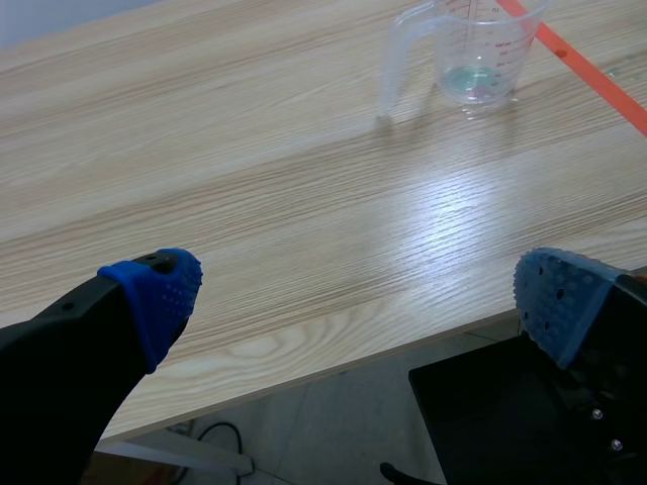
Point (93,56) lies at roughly 52.5 cm from the camera.
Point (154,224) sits 35.2 cm from the camera.
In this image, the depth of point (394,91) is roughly 36.1 cm.
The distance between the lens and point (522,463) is 40.8 cm.
